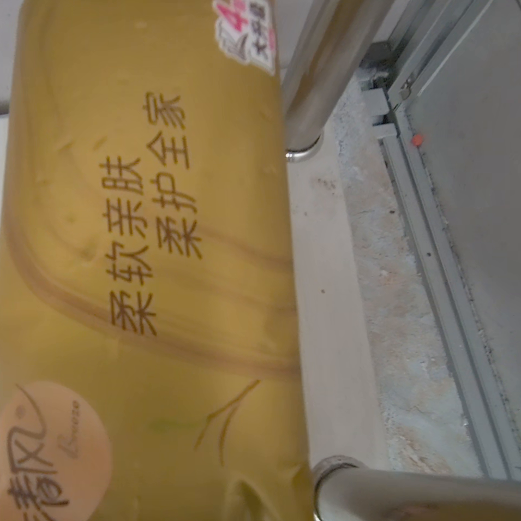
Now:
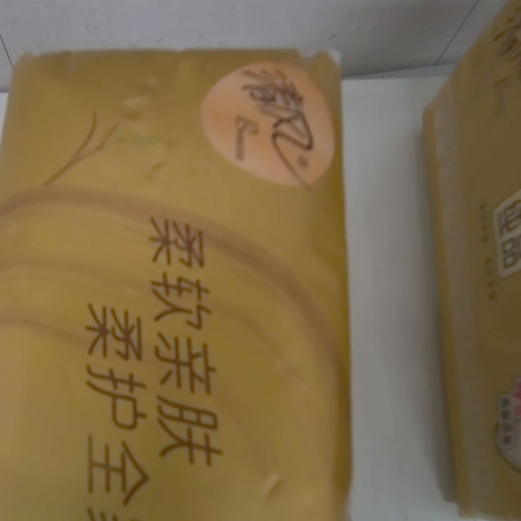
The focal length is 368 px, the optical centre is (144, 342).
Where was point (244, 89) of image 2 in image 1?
out of view
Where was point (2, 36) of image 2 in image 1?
out of view
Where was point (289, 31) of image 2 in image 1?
hidden
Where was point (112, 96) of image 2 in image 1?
out of view
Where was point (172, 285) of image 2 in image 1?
moved
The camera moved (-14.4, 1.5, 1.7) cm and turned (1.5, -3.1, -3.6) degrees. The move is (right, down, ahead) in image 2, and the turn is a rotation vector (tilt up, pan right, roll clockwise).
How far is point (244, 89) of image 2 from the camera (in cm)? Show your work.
Same point in image 1: out of view, so can't triangulate
Estimated depth ≈ 7.3 cm
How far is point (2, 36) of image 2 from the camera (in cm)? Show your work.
Same point in image 1: out of view, so can't triangulate
Estimated depth ≈ 24.1 cm
